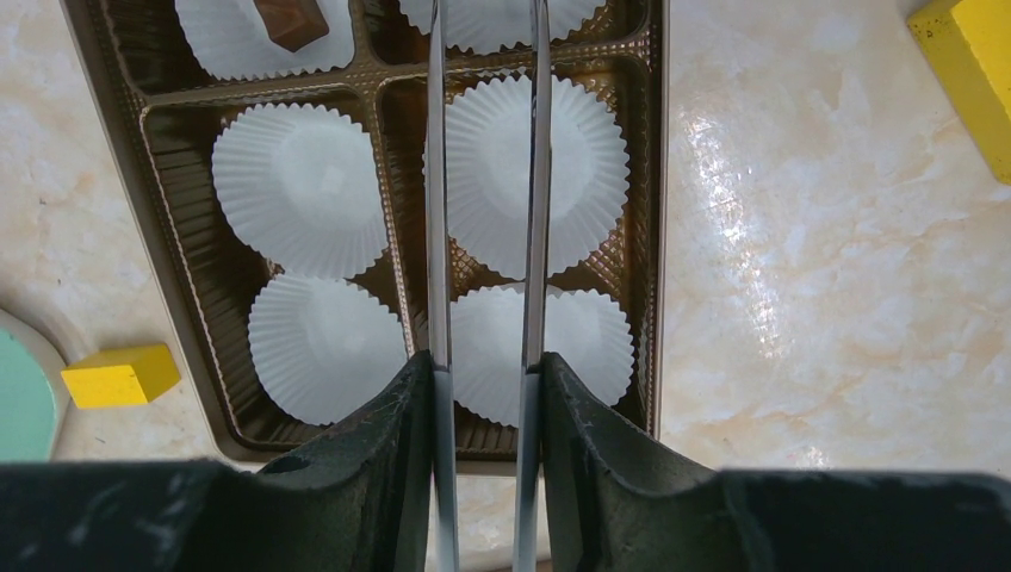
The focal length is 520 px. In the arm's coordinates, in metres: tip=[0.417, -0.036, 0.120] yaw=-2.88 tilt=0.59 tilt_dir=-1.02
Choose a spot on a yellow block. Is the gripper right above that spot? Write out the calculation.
Yellow block: pixel (117, 378)
Where the gripper would land: (525, 290)
Error right in the image ≈ -0.225 m
Error up in the image ≈ -0.068 m
Image right, in the arm's axes = (cos(yaw), sin(yaw)) = (cos(-2.88), sin(-2.88)) = (-0.966, -0.259)
Image up, in the arm's axes = (-sin(yaw), cos(yaw)) = (0.259, -0.966)
Move = error right × image right + error up × image up = -0.225 × (-0.966, -0.259) + (-0.068) × (0.259, -0.966) = (0.200, 0.124) m
Goal = tip + move = (0.417, -0.036) + (0.200, 0.124) = (0.617, 0.088) m
Length of the move = √(0.200² + 0.124²) = 0.235 m
Lined up (within 0.02 m)? 0.235 ≥ 0.02, so no
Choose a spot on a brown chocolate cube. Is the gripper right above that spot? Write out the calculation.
Brown chocolate cube: pixel (296, 35)
Where the gripper would land: (525, 290)
Error right in the image ≈ -0.099 m
Error up in the image ≈ 0.100 m
Image right, in the arm's axes = (cos(yaw), sin(yaw)) = (cos(-2.88), sin(-2.88)) = (-0.966, -0.259)
Image up, in the arm's axes = (-sin(yaw), cos(yaw)) = (0.259, -0.966)
Move = error right × image right + error up × image up = -0.099 × (-0.966, -0.259) + 0.100 × (0.259, -0.966) = (0.122, -0.071) m
Goal = tip + move = (0.417, -0.036) + (0.122, -0.071) = (0.539, -0.107) m
Length of the move = √(0.122² + (-0.071)²) = 0.141 m
Lined up (within 0.02 m)? 0.141 ≥ 0.02, so no
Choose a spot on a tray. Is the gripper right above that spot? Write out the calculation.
Tray: pixel (166, 106)
Where the gripper would land: (525, 290)
Error right in the image ≈ -0.136 m
Error up in the image ≈ 0.071 m
Image right, in the arm's axes = (cos(yaw), sin(yaw)) = (cos(-2.88), sin(-2.88)) = (-0.966, -0.259)
Image up, in the arm's axes = (-sin(yaw), cos(yaw)) = (0.259, -0.966)
Move = error right × image right + error up × image up = -0.136 × (-0.966, -0.259) + 0.071 × (0.259, -0.966) = (0.150, -0.033) m
Goal = tip + move = (0.417, -0.036) + (0.150, -0.033) = (0.567, -0.069) m
Length of the move = √(0.150² + (-0.033)²) = 0.154 m
Lined up (within 0.02 m)? 0.154 ≥ 0.02, so no
